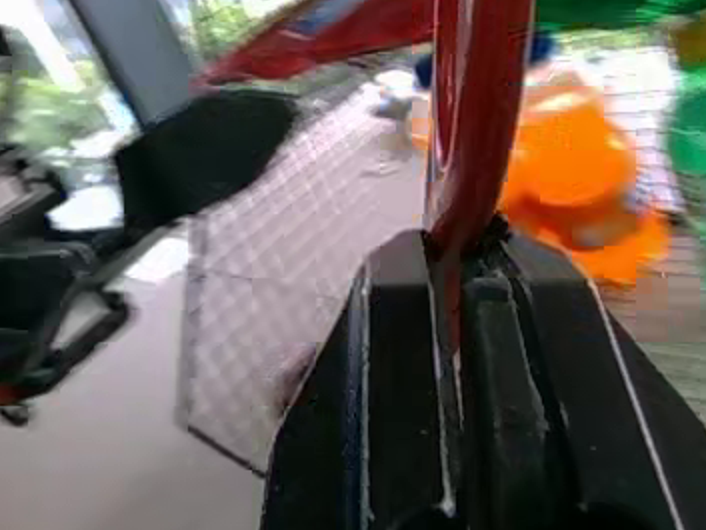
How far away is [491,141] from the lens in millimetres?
76

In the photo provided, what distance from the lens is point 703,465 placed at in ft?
0.206

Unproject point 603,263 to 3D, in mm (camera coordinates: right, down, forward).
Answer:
(133, -2, 416)

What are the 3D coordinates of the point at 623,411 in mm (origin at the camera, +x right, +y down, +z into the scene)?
(22, 12, 65)

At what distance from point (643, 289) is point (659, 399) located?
1.294 feet

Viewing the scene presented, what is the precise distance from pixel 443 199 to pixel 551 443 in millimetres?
30

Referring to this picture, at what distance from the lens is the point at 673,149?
33.5 centimetres

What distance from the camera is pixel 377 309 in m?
0.074

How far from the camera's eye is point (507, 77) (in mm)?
71

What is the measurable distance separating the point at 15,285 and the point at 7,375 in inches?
0.91

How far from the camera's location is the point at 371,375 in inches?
2.67

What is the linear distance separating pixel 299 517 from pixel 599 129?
35.8 cm

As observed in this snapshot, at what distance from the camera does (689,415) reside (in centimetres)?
6.6

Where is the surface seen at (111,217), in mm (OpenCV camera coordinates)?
(-68, -14, 225)

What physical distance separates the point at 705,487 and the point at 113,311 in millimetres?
187

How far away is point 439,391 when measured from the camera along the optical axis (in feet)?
0.217

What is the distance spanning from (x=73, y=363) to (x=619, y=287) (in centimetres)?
31.2

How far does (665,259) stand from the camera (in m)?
0.446
